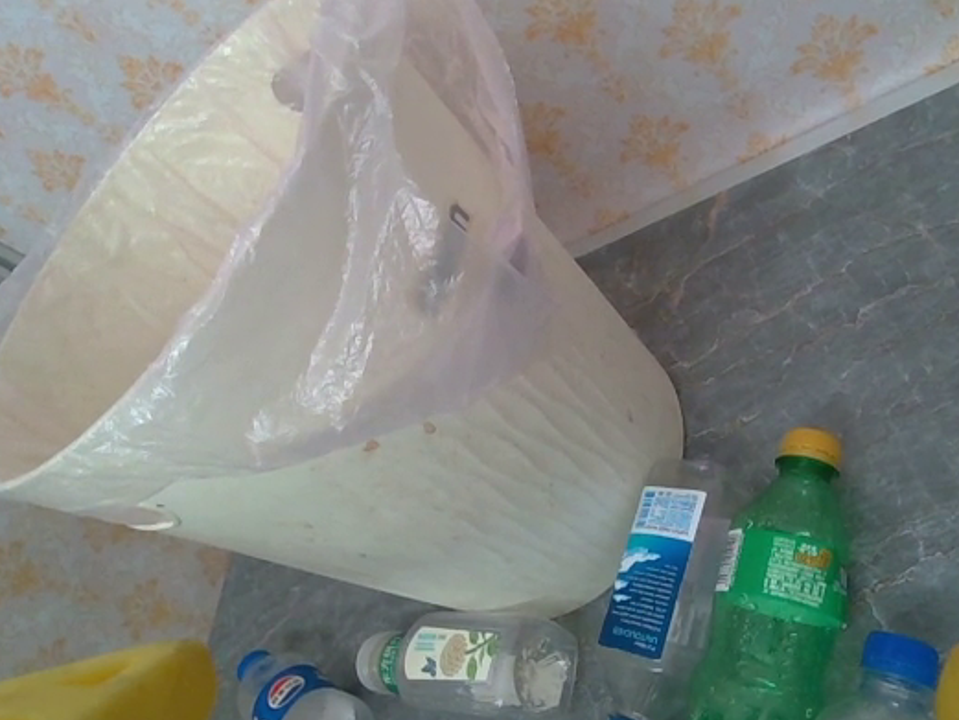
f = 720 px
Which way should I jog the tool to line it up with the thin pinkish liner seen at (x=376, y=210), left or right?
It's left for the thin pinkish liner seen at (x=376, y=210).
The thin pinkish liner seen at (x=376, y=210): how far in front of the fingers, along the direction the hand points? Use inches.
It's 6.7 in.
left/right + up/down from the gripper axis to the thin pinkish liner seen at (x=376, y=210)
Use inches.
To line the gripper up with the thin pinkish liner seen at (x=376, y=210) in its own frame, it should move 2.6 in to the left and 1.1 in up.
